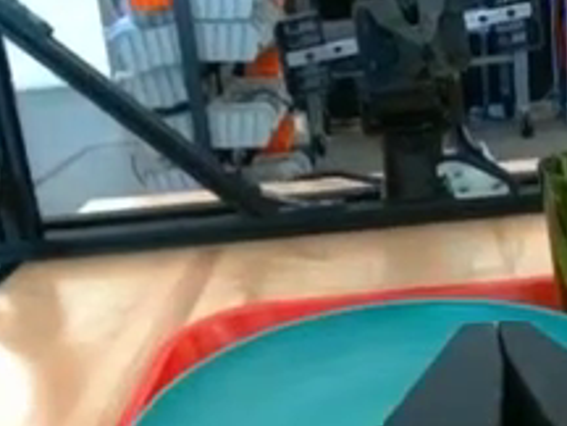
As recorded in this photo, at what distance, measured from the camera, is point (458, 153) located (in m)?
0.795

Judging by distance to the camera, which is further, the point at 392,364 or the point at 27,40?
the point at 27,40

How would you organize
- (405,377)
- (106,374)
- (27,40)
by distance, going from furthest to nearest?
(27,40)
(106,374)
(405,377)

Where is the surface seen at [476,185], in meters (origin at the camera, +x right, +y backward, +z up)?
(0.179, -0.766, 0.025)

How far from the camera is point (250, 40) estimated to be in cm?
271.7

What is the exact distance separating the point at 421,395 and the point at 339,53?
1.762ft

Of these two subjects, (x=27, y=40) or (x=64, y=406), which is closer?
(x=64, y=406)

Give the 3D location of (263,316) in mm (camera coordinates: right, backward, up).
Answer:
(-11, -565, -68)

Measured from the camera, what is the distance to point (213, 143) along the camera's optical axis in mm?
2830

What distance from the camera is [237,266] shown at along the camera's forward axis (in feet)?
2.341

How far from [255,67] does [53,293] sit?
2231 mm

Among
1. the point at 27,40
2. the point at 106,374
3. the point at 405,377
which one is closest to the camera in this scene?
the point at 405,377

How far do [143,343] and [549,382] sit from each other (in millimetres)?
532

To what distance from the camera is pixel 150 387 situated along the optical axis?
47.7 cm

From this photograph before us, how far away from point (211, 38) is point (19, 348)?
85.67 inches

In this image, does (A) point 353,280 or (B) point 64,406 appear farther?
(A) point 353,280

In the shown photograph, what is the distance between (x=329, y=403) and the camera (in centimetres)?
44.3

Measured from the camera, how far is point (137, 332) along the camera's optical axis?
611 mm

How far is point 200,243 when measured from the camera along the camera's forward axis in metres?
0.775

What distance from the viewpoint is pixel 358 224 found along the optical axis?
0.759 m

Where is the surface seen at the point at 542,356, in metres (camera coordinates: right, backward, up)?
(0.028, -0.088, -0.015)

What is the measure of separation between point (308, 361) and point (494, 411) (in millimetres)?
394

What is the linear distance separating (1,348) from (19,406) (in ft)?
0.320
